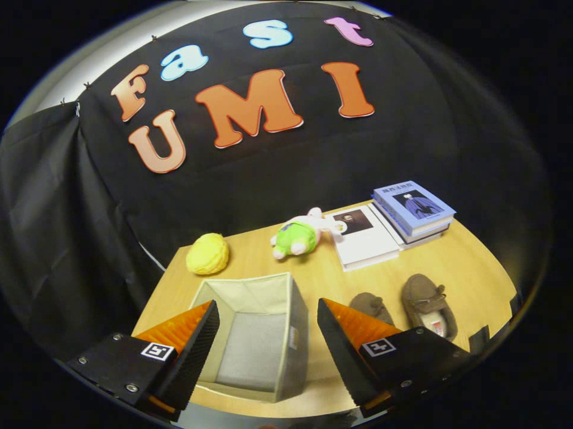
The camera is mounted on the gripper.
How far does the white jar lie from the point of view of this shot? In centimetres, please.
Can't see any white jar.

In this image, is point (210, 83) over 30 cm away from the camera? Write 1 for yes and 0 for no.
1

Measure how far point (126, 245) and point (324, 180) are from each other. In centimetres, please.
104.9 cm.

